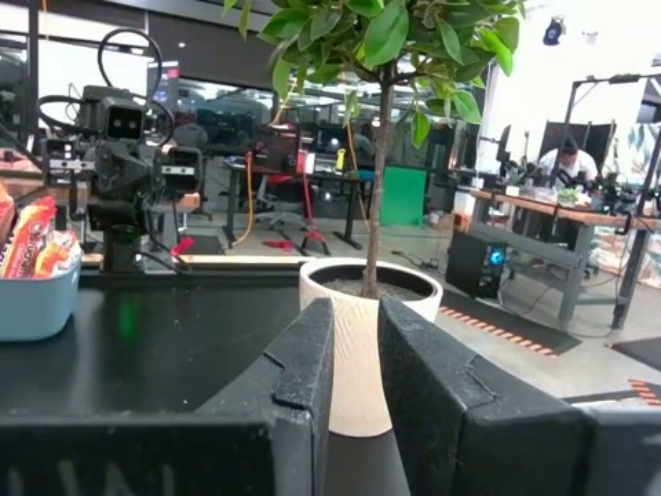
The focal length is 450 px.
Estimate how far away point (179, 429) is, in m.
0.035
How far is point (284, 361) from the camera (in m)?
0.072
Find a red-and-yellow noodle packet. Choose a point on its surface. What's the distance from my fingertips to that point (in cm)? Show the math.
Where the fingertips would meet: pixel (365, 322), depth ≈ 10.9 cm
Red-and-yellow noodle packet: pixel (17, 256), depth ≈ 50.0 cm
Ahead = object depth - fingertip depth = 50.0 - 10.9 = 39.1 cm
Right of the fingertips ≈ -35.1 cm
Down from the fingertips ≈ -0.6 cm
Straight-line distance = √(ahead² + right² + down²) = √(39.1² + (-35.1)² + (-0.6)²) = 52.5 cm
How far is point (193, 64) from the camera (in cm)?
423.3
